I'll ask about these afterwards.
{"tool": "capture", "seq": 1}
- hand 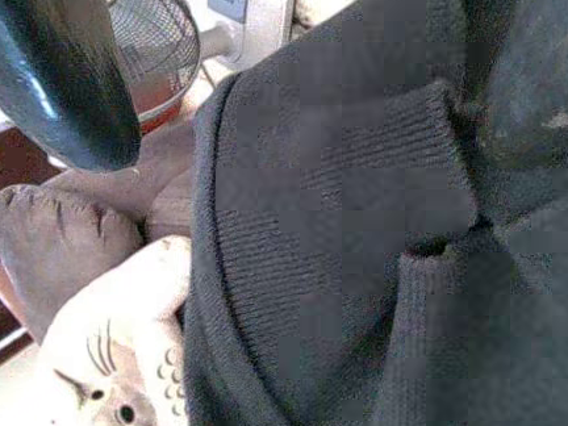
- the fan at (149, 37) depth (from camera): 0.65 metres
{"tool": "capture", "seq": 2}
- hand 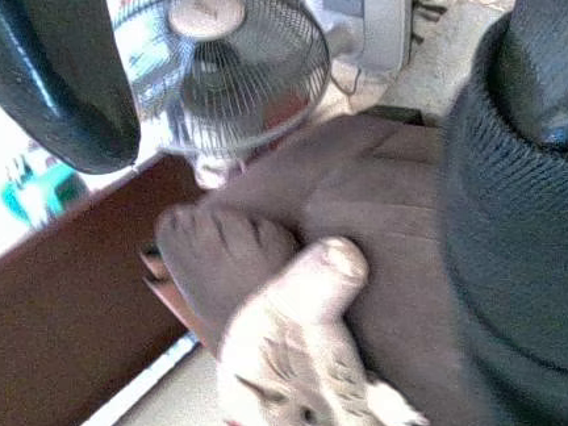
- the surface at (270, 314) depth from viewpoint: 0.63 metres
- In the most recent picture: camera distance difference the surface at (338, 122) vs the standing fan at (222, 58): 0.20 metres
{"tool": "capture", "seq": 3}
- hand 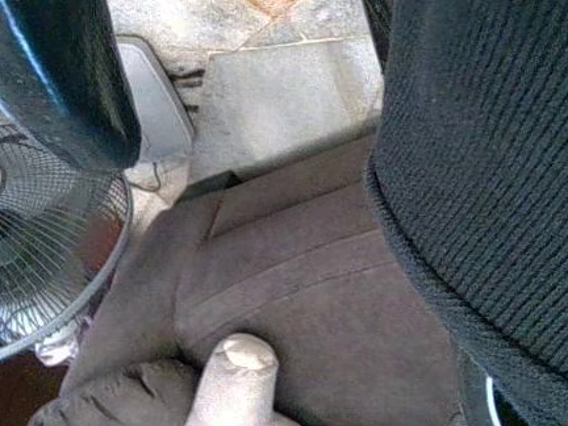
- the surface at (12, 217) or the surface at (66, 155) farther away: The surface at (12, 217)
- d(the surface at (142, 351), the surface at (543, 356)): 0.61 metres
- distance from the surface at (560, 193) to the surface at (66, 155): 0.07 metres
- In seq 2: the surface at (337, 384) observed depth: 0.61 metres
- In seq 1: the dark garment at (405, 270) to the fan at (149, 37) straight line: 0.63 metres
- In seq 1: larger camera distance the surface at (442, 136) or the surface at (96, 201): The surface at (96, 201)
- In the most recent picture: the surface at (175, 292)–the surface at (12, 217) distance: 0.21 metres
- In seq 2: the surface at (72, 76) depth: 0.07 metres
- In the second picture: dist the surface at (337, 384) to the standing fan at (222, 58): 0.43 metres
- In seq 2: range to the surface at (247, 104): 0.66 metres
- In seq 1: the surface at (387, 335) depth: 0.10 metres
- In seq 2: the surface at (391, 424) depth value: 0.60 metres
